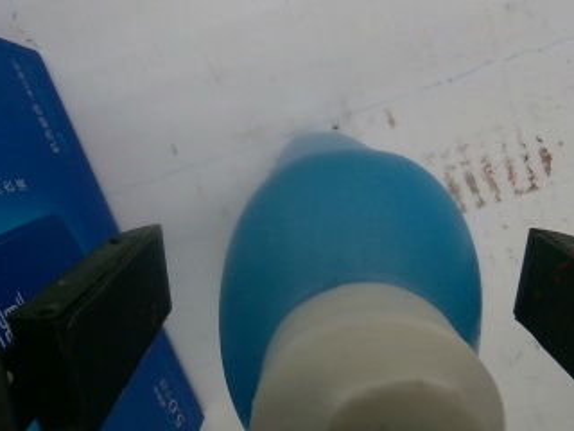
Query: Checking: how far is the spot at pixel (x=492, y=40) from my camera right now? (in centimeters) Just the number.
Result: 20.9
Query: the depth at the blue bottle @ (x=352, y=236)? (in centimeters) Just the number.
Result: 6.7
Query: Which is closer to where the photo was taken from, the spot at pixel (x=36, y=275) or the spot at pixel (x=174, y=17)?
Result: spot at pixel (x=36, y=275)
Query: Depth reading at the spot at pixel (x=314, y=288)? (in centimeters) Just the number.
Result: 6.3
Query: So how far away from us is the spot at pixel (x=78, y=318) in this picture? (in centimeters) Just the number.
Result: 6.2
Query: Is the spot at pixel (x=160, y=219) less than 40 cm away from where the picture was taken?
Result: Yes.
